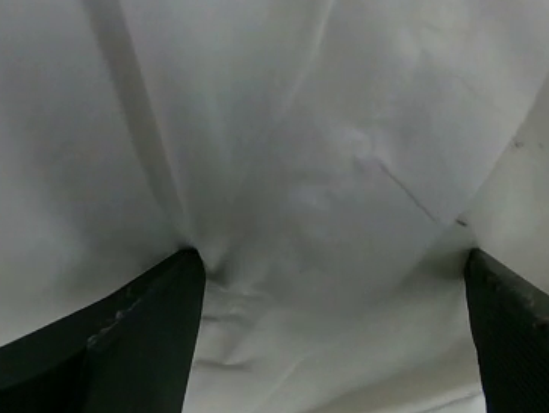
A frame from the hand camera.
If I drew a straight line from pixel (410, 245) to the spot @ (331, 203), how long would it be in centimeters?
2.2 centimeters
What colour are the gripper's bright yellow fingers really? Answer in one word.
Black
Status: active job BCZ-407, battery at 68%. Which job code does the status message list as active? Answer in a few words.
BCZ-407
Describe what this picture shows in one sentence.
Two dark gripper fingers reach in from the lower left and right corners over a pale, creased, slightly shiny surface with a few small dark marks.
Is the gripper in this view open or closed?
It is open.
